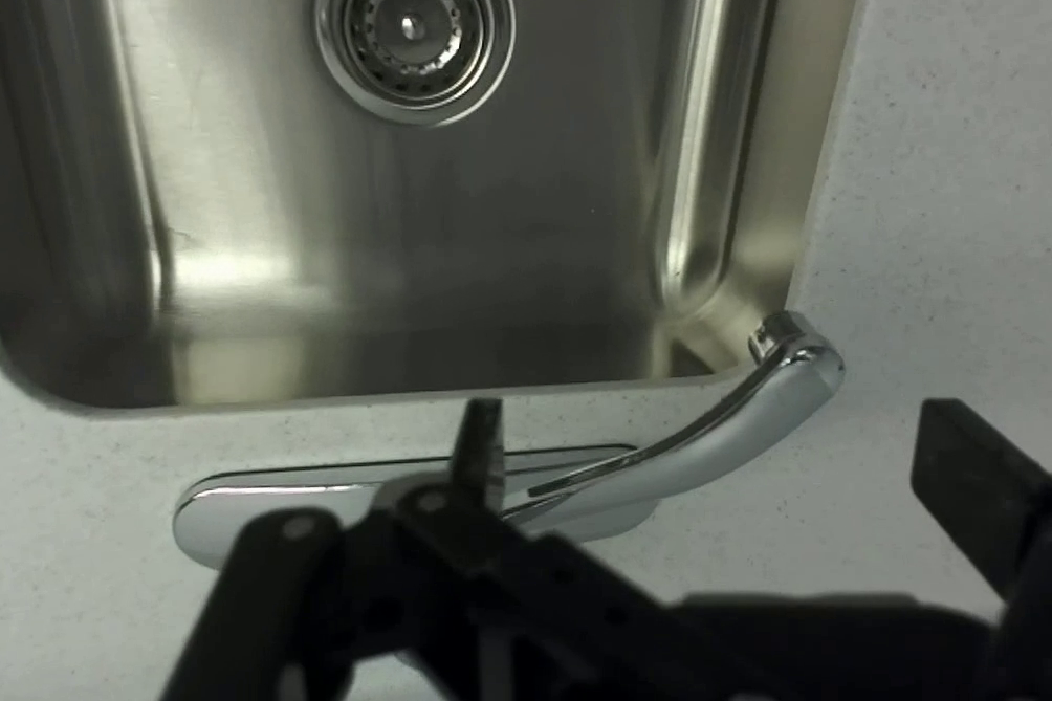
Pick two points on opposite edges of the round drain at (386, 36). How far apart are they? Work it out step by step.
True size: about 12.0 cm
Endpoints: (318, 36), (513, 36)
Size in the image = 513 - 318 = 195 px
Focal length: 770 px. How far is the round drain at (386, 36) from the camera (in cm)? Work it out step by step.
Distance = focal length * true size / size in the image = 770 * 12.0 / 195 = 47.4 cm
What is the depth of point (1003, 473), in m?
0.128
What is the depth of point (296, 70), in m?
0.462
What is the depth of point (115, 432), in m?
0.367
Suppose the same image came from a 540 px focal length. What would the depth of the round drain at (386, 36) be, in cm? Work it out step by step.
Distance = focal length * true size / size in the image = 540 * 12.0 / 195 = 33.2 cm
